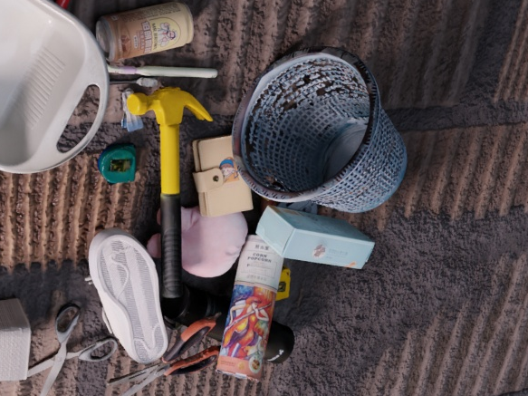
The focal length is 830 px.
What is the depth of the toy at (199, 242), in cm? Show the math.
Edges: (147, 242), (245, 242)
Real size across the view ~ 14.6 cm
Size in pixels = 245 - 147 = 98 px
Distance = focal length * real size / size in pixels = 830 * 14.6 / 98 = 123.7 cm
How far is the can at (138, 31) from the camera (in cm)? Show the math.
Edges: (98, 41), (193, 19)
Real size across the view ~ 12.5 cm
Size in pixels = sqrt((193 - 98)**2 + (41 - 19)**2) = 98 px
Distance = focal length * real size / size in pixels = 830 * 12.5 / 98 = 105.9 cm
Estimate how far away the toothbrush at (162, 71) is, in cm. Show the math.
Edges: (107, 70), (218, 73)
Real size across the view ~ 15.0 cm
Size in pixels = sqrt((218 - 107)**2 + (73 - 70)**2) = 111 px
Distance = focal length * real size / size in pixels = 830 * 15.0 / 111 = 112.2 cm
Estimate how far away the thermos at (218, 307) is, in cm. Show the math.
Edges: (161, 298), (293, 350)
Real size across the view ~ 22.9 cm
Size in pixels = sqrt((293 - 161)**2 + (350 - 298)**2) = 142 px
Distance = focal length * real size / size in pixels = 830 * 22.9 / 142 = 133.9 cm
